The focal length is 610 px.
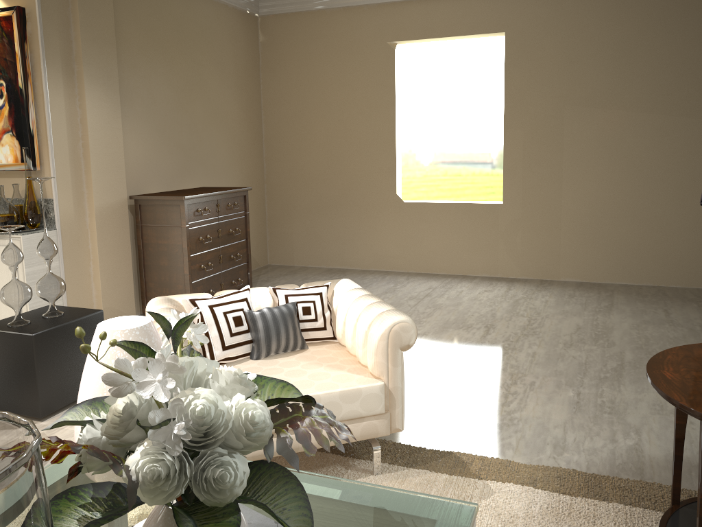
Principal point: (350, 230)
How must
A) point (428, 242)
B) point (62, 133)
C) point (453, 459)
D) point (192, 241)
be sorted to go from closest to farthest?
point (453, 459) < point (62, 133) < point (192, 241) < point (428, 242)

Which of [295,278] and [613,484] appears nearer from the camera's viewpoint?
[613,484]

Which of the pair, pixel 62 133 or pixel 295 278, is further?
pixel 295 278

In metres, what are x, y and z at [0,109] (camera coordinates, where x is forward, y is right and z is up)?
(3.40, -1.96, 0.68)

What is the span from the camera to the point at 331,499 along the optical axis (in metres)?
7.30

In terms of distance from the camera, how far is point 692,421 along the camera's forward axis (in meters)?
2.38

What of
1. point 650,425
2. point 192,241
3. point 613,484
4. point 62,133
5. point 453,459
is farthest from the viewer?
point 192,241

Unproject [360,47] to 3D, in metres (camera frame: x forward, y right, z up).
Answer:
(5.15, 0.08, 1.55)

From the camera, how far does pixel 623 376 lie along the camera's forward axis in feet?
9.34

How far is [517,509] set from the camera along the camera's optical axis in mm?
1813

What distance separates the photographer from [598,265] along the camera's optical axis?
471 centimetres

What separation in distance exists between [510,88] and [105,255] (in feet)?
10.5

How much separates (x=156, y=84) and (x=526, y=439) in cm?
330

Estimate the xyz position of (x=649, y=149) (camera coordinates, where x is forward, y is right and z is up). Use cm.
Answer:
(447, 220, 60)

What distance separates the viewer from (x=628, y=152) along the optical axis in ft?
14.8

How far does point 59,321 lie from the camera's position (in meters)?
2.61

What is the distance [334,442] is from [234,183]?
423 cm

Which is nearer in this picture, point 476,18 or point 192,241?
point 192,241

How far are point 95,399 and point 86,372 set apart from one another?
301 mm

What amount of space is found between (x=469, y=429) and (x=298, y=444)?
79 cm

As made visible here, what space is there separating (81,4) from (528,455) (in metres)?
3.29

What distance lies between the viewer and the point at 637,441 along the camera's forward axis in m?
2.23

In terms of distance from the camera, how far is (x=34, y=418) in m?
2.54
